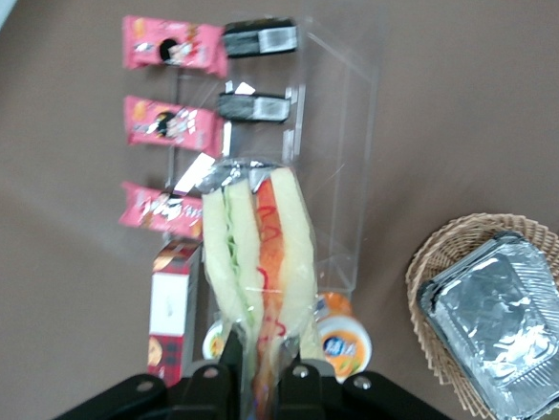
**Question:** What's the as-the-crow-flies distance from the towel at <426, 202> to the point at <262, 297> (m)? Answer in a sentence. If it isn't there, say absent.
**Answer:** absent

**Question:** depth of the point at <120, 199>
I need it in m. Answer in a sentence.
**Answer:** Its depth is about 0.526 m.

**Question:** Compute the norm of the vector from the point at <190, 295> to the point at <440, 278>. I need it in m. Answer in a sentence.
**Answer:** It comes to 0.312 m.

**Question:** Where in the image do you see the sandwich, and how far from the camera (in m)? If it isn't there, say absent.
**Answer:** <258, 256>, 0.153 m

